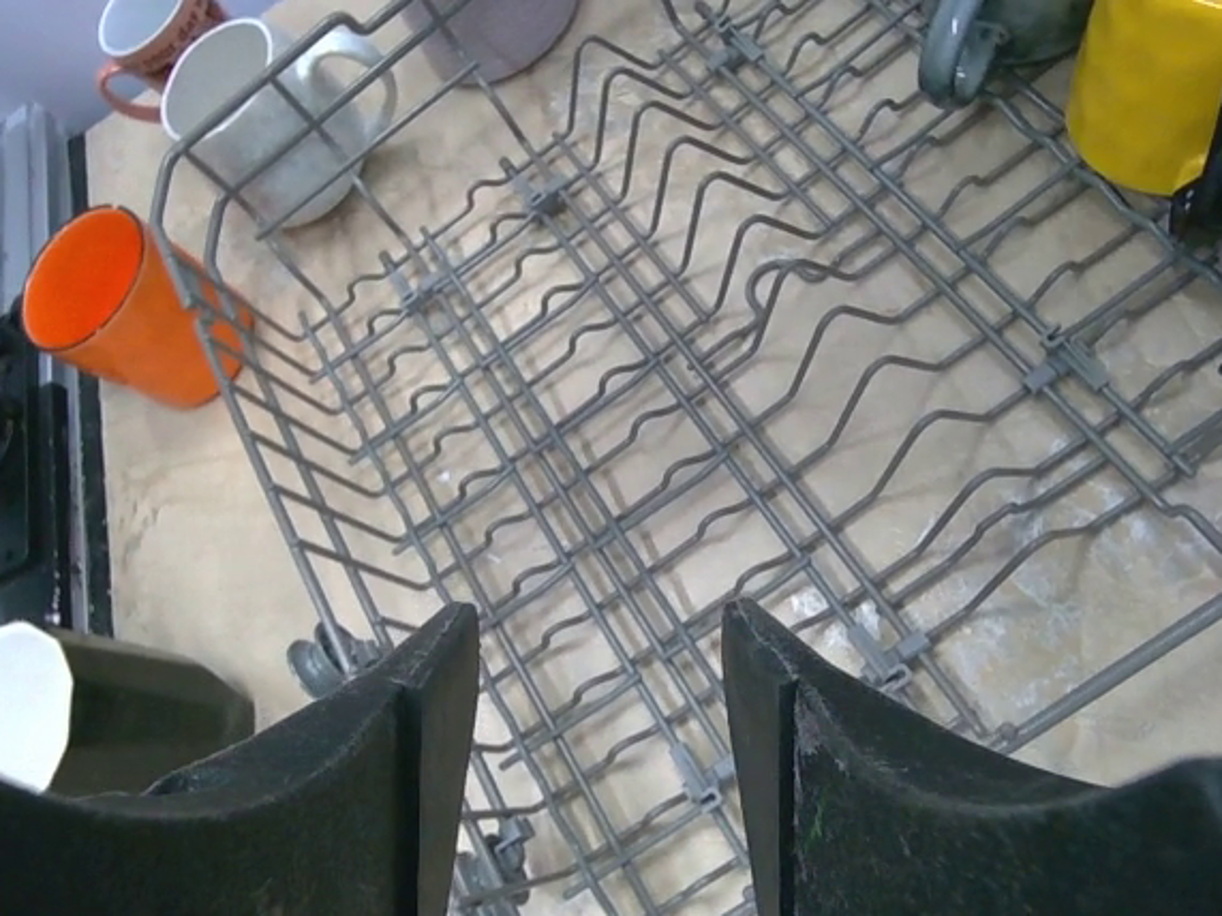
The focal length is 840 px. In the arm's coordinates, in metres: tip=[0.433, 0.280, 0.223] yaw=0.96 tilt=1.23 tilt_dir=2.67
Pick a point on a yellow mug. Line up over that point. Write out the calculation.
Yellow mug: at (1173, 86)
Where the gripper would land: (787, 715)
Error right in the image ≈ 0.156 m
Error up in the image ≈ 0.199 m
Image right, in the arm's axes = (cos(yaw), sin(yaw)) = (cos(0.96), sin(0.96)) = (0.574, 0.819)
Image up, in the arm's axes = (-sin(yaw), cos(yaw)) = (-0.819, 0.574)
Move = error right * image right + error up * image up = 0.156 * (0.574, 0.819) + 0.199 * (-0.819, 0.574) = (-0.073, 0.242) m
New position = tip + move = (0.433, 0.280) + (-0.073, 0.242) = (0.360, 0.522) m
Distance to move = sqrt((-0.073)^2 + 0.242^2) = 0.253 m
Lined up before the move (within 0.02 m)? 0.253 >= 0.02, so no
